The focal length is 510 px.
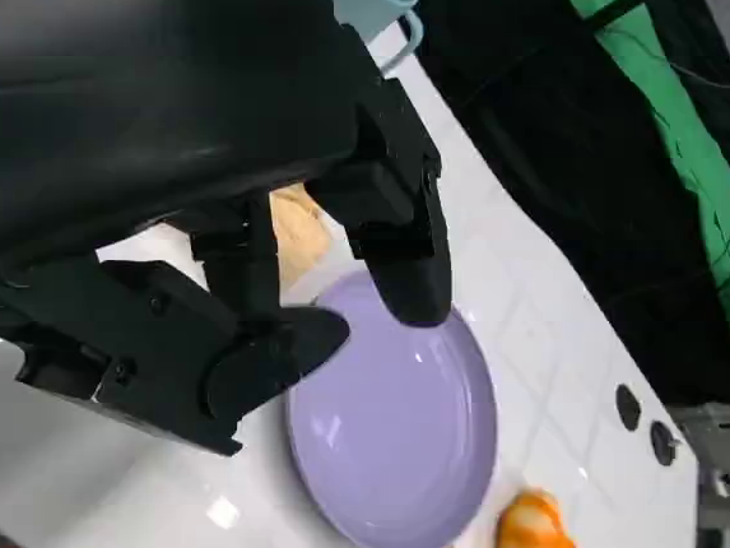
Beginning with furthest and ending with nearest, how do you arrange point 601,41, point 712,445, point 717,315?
point 712,445, point 717,315, point 601,41

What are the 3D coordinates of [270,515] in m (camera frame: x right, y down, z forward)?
(-0.055, 0.142, 0.289)

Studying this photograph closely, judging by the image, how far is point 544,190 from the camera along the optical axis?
34.92 inches

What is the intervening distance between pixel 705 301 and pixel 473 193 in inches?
21.88

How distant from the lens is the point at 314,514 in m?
0.308

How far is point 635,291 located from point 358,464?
745 mm

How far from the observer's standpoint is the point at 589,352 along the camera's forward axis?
23.73 inches

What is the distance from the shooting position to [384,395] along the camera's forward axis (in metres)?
0.369

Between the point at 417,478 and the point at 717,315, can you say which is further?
the point at 717,315

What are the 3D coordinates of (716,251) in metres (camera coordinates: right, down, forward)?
(0.564, -0.036, 0.796)

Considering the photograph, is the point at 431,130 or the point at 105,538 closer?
the point at 105,538

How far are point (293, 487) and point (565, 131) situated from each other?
28.71 inches

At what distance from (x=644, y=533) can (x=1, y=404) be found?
630 millimetres

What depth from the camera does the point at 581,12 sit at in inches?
28.62

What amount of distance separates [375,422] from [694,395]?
2.776ft

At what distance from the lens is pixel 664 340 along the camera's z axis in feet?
2.980

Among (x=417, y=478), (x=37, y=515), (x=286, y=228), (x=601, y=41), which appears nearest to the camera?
(x=37, y=515)

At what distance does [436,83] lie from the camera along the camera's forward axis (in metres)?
0.889

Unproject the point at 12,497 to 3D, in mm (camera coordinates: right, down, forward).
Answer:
(-156, 99, 217)

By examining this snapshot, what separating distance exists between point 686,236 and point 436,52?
511 mm

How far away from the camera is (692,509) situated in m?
0.655

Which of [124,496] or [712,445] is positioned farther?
[712,445]

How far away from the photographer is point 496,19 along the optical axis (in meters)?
0.785
